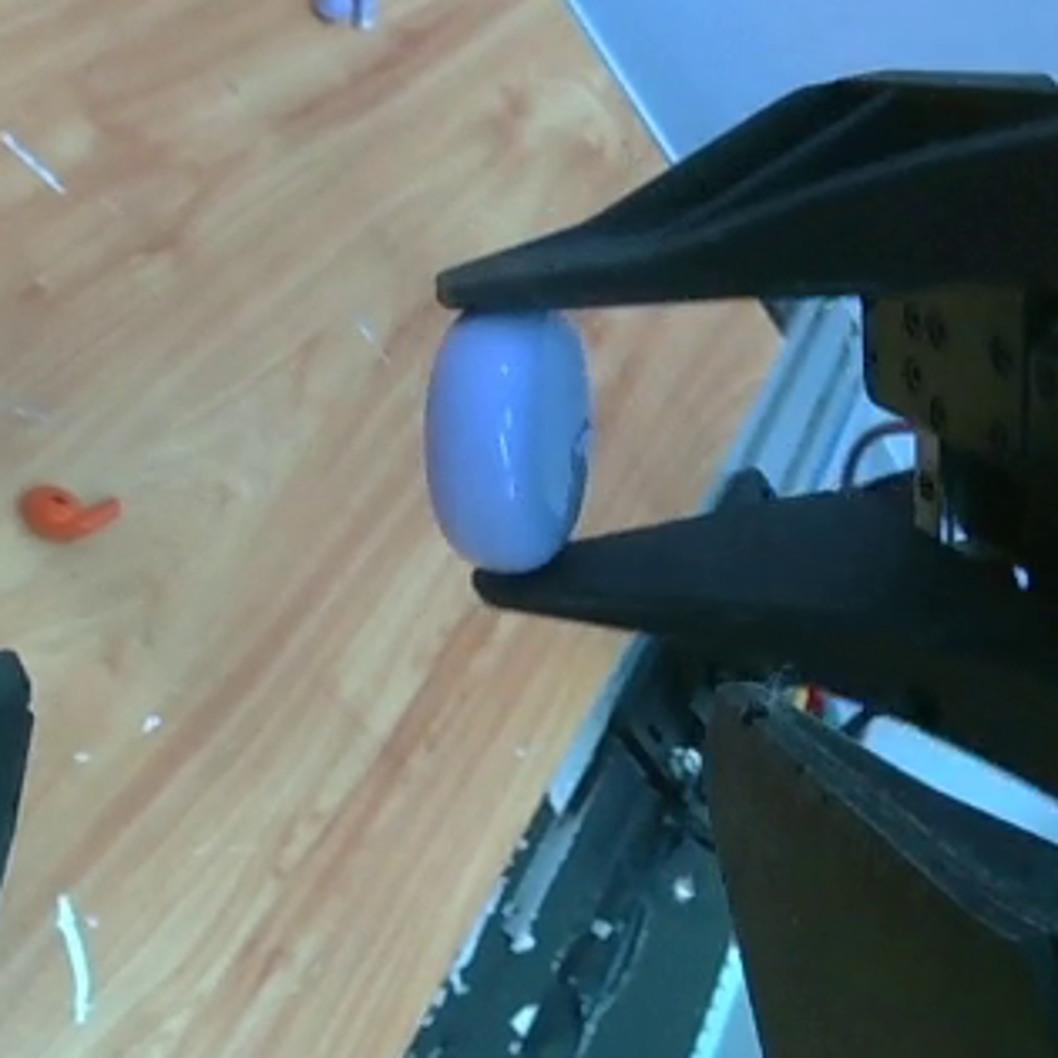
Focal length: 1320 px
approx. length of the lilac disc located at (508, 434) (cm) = 4.3
